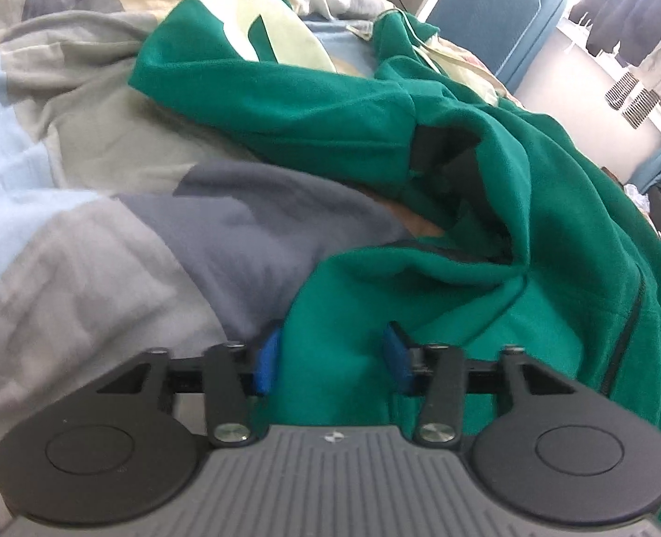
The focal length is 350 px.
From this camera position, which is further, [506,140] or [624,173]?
[624,173]

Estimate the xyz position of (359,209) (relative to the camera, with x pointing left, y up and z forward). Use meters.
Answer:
(-0.018, 0.036, 0.211)

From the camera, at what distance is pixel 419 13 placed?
1.116 meters

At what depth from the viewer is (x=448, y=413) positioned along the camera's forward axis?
0.068 m

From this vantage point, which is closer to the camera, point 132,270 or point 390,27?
point 132,270

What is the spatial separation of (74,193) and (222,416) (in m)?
0.149

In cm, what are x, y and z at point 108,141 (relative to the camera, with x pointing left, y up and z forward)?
(14.7, 8.1, 18.5)

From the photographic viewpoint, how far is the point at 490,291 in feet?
0.558

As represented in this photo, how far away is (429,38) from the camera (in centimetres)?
46.8

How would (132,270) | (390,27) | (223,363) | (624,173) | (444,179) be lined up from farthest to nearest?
(624,173) > (390,27) > (444,179) > (132,270) > (223,363)

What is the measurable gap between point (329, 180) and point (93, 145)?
0.523 ft

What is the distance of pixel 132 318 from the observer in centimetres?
11.0

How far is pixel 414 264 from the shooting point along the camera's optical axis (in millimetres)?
160

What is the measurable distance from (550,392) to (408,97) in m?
0.211

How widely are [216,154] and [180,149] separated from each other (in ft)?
0.083

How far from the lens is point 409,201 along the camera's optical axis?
0.823ft

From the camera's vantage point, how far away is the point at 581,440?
0.167 feet

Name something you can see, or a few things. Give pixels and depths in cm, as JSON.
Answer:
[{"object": "green fleece jacket", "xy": [546, 245], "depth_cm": 20.6}, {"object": "blue chair", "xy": [481, 16], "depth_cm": 101.4}, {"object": "bed", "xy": [80, 217], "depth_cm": 12.0}]
